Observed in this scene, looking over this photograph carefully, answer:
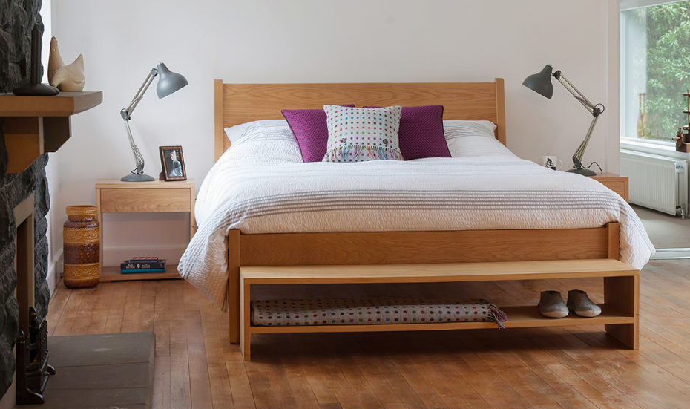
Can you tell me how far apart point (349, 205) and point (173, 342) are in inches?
34.4

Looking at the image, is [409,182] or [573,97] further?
[573,97]

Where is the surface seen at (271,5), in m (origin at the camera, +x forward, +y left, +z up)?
(4.68, 0.43, 1.17)

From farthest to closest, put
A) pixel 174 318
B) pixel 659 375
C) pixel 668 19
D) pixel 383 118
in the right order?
pixel 668 19 > pixel 383 118 > pixel 174 318 > pixel 659 375

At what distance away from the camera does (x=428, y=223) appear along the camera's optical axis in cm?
306

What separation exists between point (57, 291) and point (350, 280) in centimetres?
189

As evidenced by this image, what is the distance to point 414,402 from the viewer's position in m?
2.44

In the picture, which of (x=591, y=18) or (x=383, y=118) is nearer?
(x=383, y=118)

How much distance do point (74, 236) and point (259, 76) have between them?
4.66ft

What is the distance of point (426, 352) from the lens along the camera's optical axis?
2977mm

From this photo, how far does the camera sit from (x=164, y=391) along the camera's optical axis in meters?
2.55

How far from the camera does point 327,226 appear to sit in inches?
119

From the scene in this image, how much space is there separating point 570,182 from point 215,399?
65.6 inches

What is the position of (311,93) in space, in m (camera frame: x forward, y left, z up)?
(4.69, 0.19, 0.65)

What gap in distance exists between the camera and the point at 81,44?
4.48 metres

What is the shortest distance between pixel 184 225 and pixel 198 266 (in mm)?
1648

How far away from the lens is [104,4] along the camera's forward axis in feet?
14.7

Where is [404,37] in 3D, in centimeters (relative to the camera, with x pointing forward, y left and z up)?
(485, -36, 102)

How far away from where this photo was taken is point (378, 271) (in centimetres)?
292

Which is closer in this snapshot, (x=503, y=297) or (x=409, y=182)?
(x=409, y=182)

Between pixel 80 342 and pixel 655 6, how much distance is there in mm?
5422

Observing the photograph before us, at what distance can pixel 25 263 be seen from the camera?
2.43 m

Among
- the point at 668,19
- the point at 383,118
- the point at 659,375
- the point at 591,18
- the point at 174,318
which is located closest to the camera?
the point at 659,375
